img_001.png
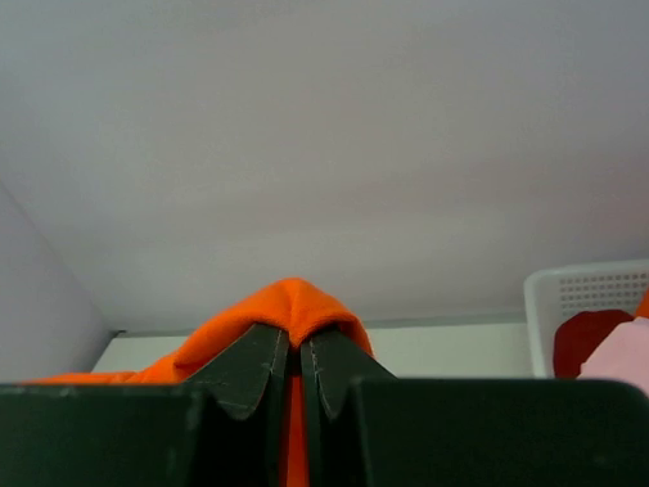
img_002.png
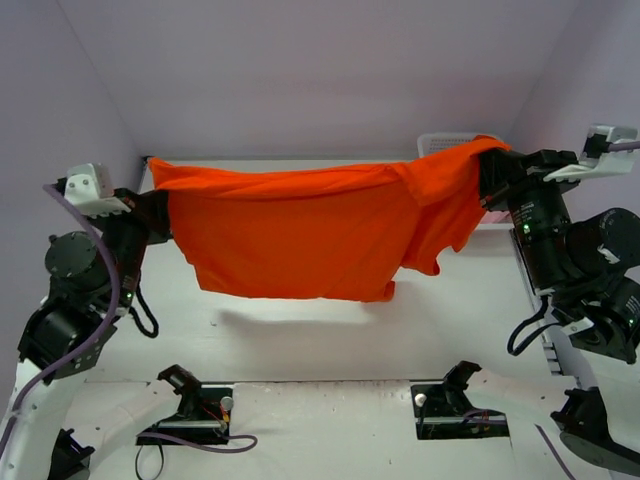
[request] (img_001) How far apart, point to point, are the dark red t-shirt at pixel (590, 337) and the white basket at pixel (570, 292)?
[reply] about 0.084 m
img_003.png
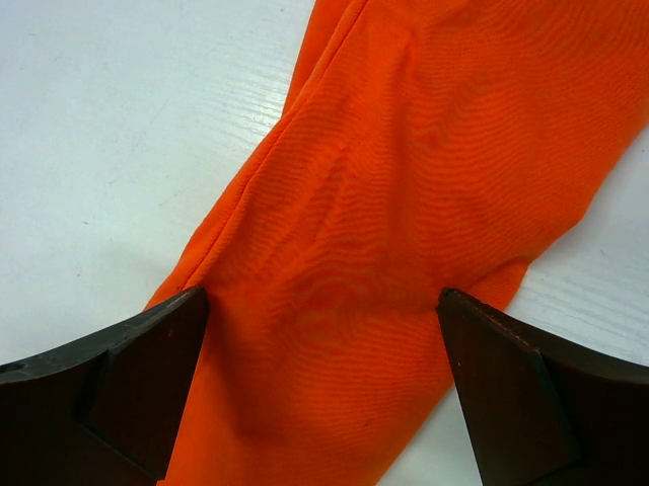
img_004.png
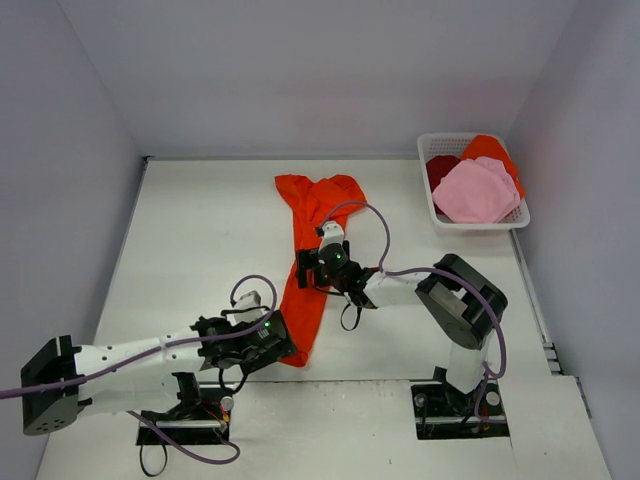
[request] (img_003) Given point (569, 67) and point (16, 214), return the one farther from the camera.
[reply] point (16, 214)
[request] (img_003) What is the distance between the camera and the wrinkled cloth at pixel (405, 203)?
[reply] about 0.146 m
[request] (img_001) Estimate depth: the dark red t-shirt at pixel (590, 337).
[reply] about 0.704 m
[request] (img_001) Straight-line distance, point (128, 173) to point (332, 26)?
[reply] about 0.431 m
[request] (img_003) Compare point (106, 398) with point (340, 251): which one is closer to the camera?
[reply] point (106, 398)
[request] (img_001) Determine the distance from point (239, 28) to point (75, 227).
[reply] about 0.535 m
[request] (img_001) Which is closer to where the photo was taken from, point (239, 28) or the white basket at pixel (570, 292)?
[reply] point (239, 28)
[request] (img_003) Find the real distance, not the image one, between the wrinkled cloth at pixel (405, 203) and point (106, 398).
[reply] about 0.109 m
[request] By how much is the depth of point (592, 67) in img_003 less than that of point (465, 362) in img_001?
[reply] 0.673 m
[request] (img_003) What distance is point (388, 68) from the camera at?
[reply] about 0.151 m
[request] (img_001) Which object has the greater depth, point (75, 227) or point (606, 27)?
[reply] point (75, 227)
